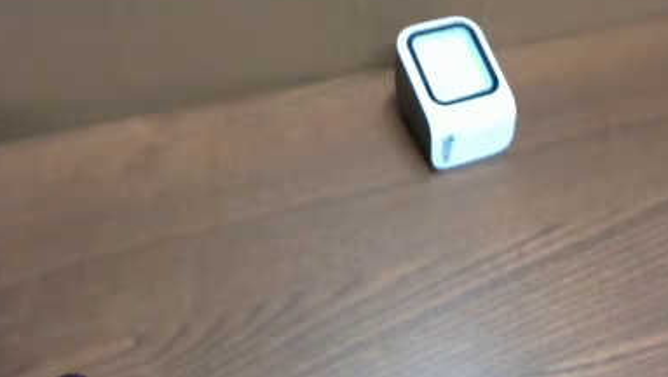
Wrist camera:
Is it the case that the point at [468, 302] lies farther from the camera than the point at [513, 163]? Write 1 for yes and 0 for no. 0
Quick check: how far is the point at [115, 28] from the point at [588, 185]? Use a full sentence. The real-world distance between the point at [115, 28] and the point at [588, 185] is approximately 47.7 cm.
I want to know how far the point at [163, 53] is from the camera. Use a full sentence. From where the picture was taken, the point at [163, 53] is about 59.3 cm away.
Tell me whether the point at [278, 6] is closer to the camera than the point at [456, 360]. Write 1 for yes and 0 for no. 0
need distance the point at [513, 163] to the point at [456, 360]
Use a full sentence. The point at [513, 163] and the point at [456, 360] sit about 21.9 cm from each other.
